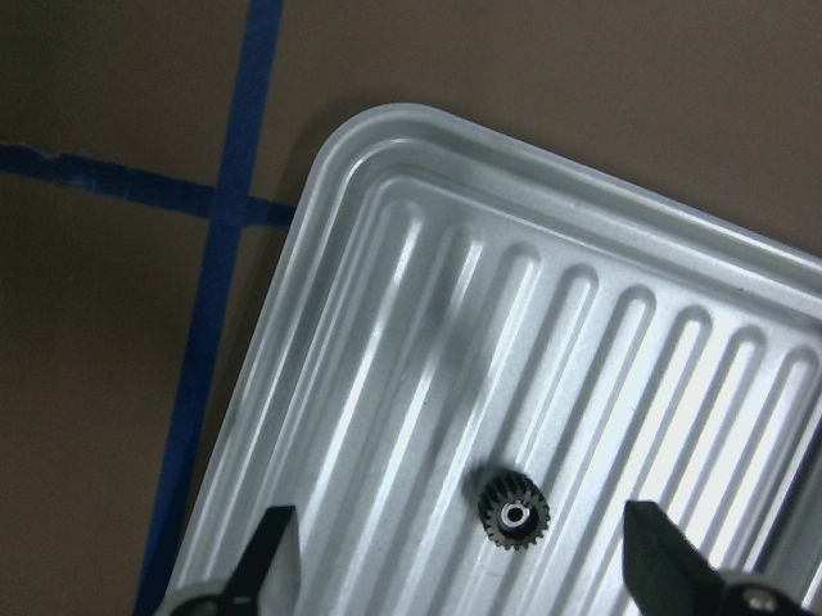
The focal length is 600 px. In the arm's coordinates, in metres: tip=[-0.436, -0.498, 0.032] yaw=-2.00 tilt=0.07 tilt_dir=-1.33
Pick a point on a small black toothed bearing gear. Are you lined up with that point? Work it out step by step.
Small black toothed bearing gear: at (515, 513)
Spot straight below the gripper: (443, 475)
Offset right in the picture ≈ 0.023 m
Offset up in the picture ≈ -0.012 m
Picture right, in the arm's axes = (cos(yaw), sin(yaw)) = (cos(-2.00), sin(-2.00)) = (-0.416, -0.909)
Picture up, in the arm's axes = (-sin(yaw), cos(yaw)) = (0.909, -0.416)
Move = offset right * picture right + offset up * picture up = 0.023 * (-0.416, -0.909) + (-0.012) * (0.909, -0.416) = (-0.020, -0.016) m
Goal = tip + move = (-0.436, -0.498) + (-0.020, -0.016) = (-0.456, -0.514) m
Length of the move = sqrt((-0.020)^2 + (-0.016)^2) = 0.026 m
Lined up (within 0.02 m)? 0.026 >= 0.02, so no
